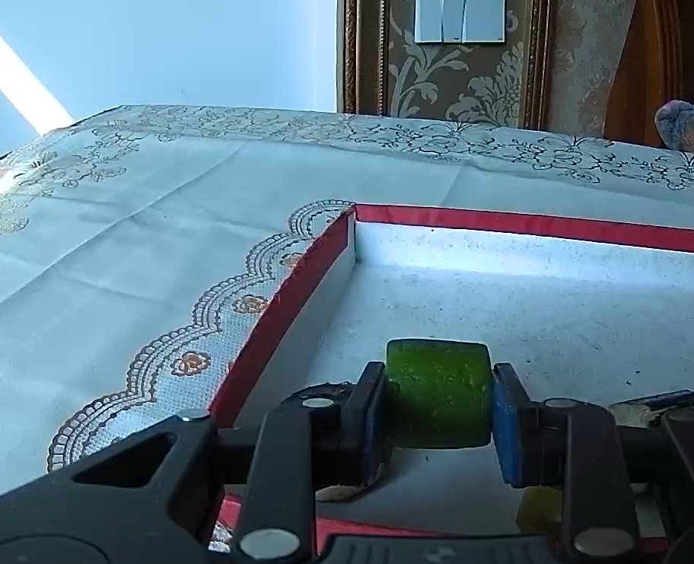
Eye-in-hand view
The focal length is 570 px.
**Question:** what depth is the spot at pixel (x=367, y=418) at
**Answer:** 11.5 cm

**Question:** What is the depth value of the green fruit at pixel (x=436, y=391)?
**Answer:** 14.0 cm

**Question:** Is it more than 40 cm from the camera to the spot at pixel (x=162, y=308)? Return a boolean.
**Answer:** false

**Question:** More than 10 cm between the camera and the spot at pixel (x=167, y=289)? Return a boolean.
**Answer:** true

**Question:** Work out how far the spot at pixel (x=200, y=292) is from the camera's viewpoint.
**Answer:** 30.3 cm

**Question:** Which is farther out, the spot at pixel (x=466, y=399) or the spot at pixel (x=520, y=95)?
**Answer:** the spot at pixel (x=520, y=95)

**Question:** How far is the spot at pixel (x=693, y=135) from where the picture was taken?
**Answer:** 90.5 cm

